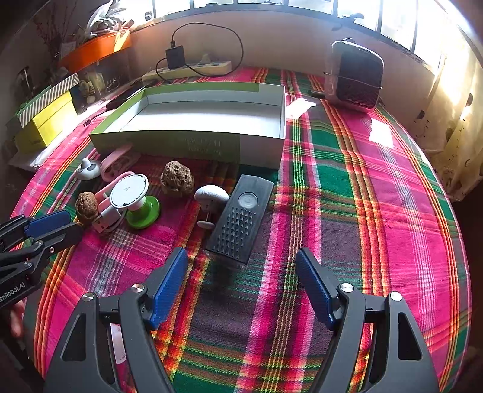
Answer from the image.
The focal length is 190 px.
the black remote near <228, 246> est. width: 2.5 cm.
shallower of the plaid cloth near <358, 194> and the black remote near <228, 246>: The black remote.
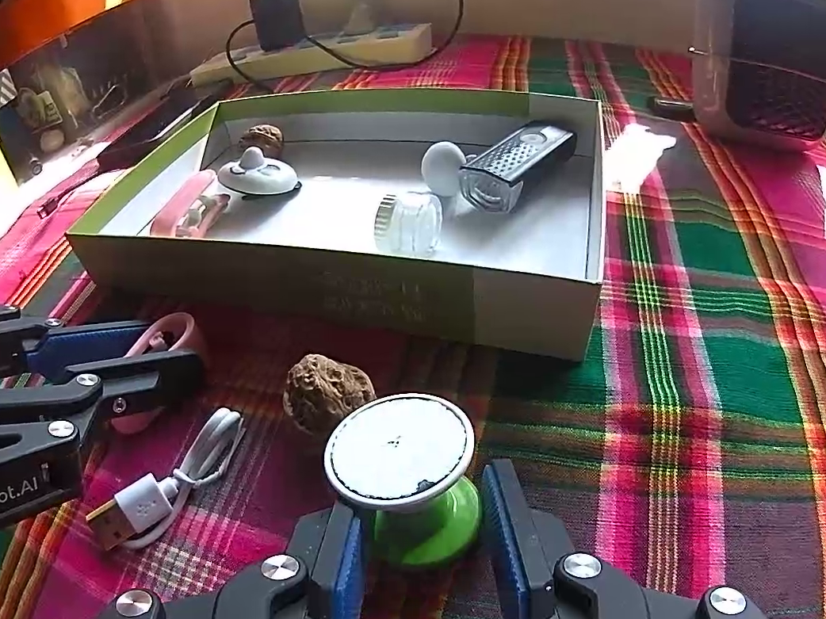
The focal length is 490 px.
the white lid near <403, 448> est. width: 3.4 cm.
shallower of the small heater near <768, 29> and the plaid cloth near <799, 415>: The plaid cloth.
